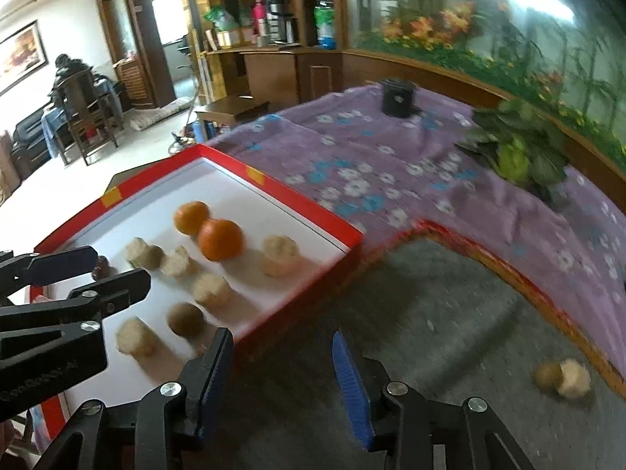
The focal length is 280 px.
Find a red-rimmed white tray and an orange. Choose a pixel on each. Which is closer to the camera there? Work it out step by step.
Red-rimmed white tray: pixel (237, 192), depth ≈ 28.3 cm
Orange: pixel (220, 237), depth ≈ 19.9 cm
Depths: 19.9 < 28.3
Answer: orange
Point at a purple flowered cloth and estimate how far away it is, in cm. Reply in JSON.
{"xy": [384, 172], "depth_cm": 29.4}
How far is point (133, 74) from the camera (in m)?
2.80
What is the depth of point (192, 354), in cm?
17.2
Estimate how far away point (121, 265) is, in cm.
23.3
